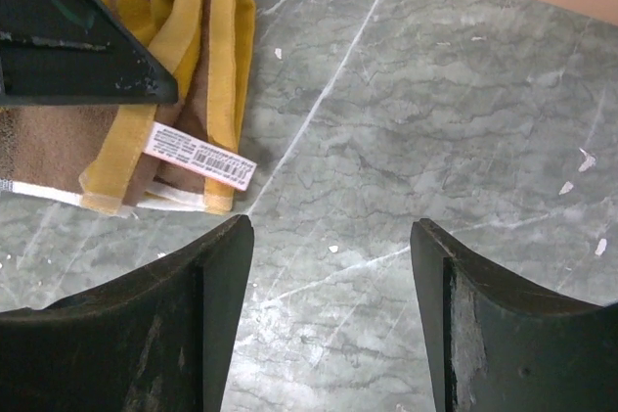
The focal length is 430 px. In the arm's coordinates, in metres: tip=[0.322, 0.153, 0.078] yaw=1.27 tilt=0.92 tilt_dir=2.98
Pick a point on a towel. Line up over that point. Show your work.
Towel: at (58, 153)
Where the gripper would land: (361, 217)
Error right in the picture ≈ -0.163 m
Error up in the picture ≈ 0.034 m
Picture right, in the arm's axes = (cos(yaw), sin(yaw)) = (cos(1.27), sin(1.27)) = (0.296, 0.955)
Picture up, in the arm's axes = (-sin(yaw), cos(yaw)) = (-0.955, 0.296)
Move = error right * picture right + error up * picture up = -0.163 * (0.296, 0.955) + 0.034 * (-0.955, 0.296) = (-0.081, -0.146) m
Target = tip + move = (0.322, 0.153) + (-0.081, -0.146) = (0.241, 0.007) m
Distance to move = sqrt((-0.081)^2 + (-0.146)^2) = 0.167 m
Lined up to begin with (within 0.02 m)? 0.167 >= 0.02, so no
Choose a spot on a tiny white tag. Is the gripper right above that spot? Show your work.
Tiny white tag: at (173, 147)
Where the gripper would land: (361, 217)
Error right in the picture ≈ -0.088 m
Error up in the picture ≈ 0.034 m
Picture right, in the arm's axes = (cos(yaw), sin(yaw)) = (cos(1.27), sin(1.27)) = (0.296, 0.955)
Picture up, in the arm's axes = (-sin(yaw), cos(yaw)) = (-0.955, 0.296)
Move = error right * picture right + error up * picture up = -0.088 * (0.296, 0.955) + 0.034 * (-0.955, 0.296) = (-0.059, -0.074) m
Target = tip + move = (0.322, 0.153) + (-0.059, -0.074) = (0.263, 0.079) m
Distance to move = sqrt((-0.059)^2 + (-0.074)^2) = 0.095 m
Lined up (within 0.02 m)? 0.095 >= 0.02, so no
